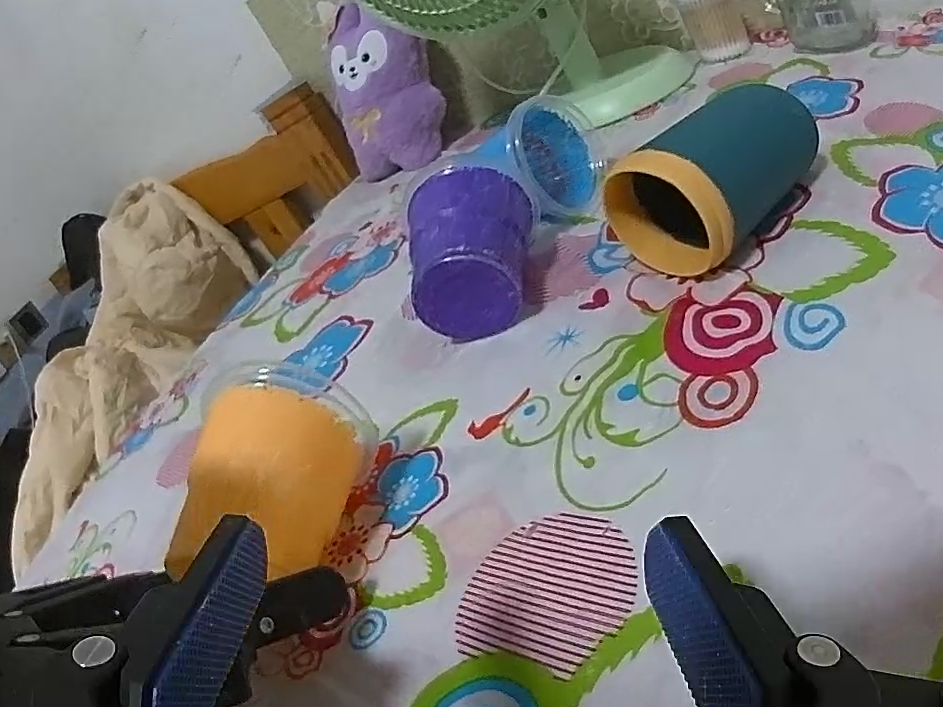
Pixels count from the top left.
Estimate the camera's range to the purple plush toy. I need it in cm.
Around 62.5 centimeters.
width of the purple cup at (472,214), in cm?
Around 5.8 centimeters.
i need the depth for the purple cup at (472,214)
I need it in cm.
Around 29.6 centimeters.
